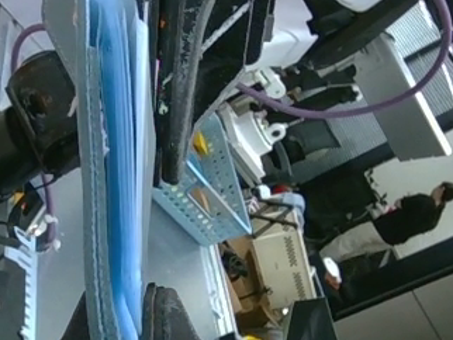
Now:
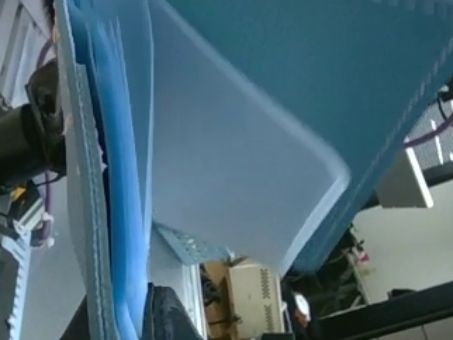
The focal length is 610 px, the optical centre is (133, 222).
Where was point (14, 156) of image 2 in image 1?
[6, 162]
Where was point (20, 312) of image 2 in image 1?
[32, 322]
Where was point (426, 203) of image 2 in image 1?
[445, 150]
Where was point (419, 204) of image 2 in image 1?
[437, 152]
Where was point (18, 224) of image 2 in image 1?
[21, 230]
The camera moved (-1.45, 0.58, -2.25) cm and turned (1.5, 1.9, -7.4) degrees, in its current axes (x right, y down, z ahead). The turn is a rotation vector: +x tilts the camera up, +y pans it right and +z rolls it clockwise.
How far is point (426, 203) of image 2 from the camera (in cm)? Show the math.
In image 1: (445, 150)
Lens distortion: small
With the camera's turn undone = (445, 150) rotated by (-1.5, -1.9, 7.4) degrees = (425, 206)
Parallax in y = 206 - 203 = 3 px, too small to triangulate
Depth ≈ 99.1 cm
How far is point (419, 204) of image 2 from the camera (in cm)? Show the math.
In image 1: (437, 152)
Lens distortion: small
With the camera's turn undone = (437, 152) rotated by (-1.5, -1.9, 7.4) degrees = (417, 207)
Parallax in y = 207 - 204 = 3 px, too small to triangulate
Depth ≈ 101.0 cm
